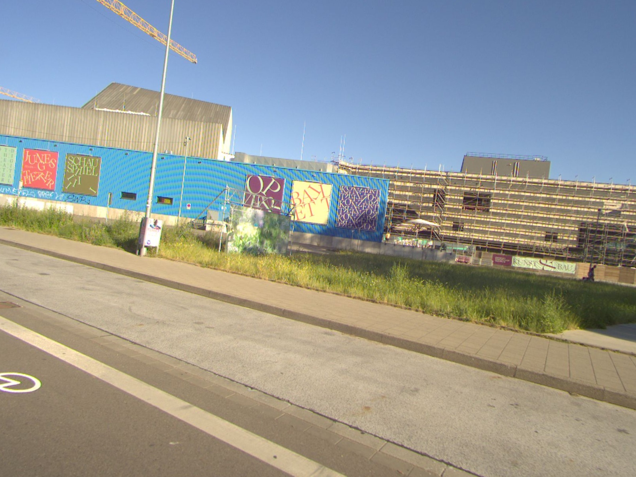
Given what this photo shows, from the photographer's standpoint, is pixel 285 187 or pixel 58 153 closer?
pixel 285 187

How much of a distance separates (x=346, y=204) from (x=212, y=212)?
14559 mm

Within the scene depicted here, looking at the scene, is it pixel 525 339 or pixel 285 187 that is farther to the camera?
pixel 285 187

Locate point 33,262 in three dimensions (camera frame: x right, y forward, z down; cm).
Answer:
(-753, 1077, 61)

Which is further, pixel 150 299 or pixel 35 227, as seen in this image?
pixel 35 227

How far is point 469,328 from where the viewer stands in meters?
7.40

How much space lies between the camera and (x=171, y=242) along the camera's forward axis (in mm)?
15973

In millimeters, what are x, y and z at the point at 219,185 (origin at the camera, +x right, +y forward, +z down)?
(-11081, 44940, -5665)

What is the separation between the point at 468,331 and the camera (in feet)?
23.3

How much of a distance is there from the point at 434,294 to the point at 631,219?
89574 mm

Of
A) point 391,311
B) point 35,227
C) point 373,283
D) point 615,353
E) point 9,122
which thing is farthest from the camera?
point 9,122

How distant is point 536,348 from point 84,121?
3088 inches

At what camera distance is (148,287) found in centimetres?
894

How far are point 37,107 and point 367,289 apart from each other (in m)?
80.7

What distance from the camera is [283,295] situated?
886 cm

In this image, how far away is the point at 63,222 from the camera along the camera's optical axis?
18858 millimetres

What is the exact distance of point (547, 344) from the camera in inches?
262

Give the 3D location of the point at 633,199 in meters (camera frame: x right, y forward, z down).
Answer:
(63.09, 75.60, -7.51)

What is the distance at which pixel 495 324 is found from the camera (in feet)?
25.5

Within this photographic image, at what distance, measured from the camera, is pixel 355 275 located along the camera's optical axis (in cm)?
1142

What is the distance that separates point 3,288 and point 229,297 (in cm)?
402

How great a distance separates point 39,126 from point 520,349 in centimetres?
8378

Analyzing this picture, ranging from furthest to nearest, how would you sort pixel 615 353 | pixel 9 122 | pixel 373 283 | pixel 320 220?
pixel 9 122, pixel 320 220, pixel 373 283, pixel 615 353
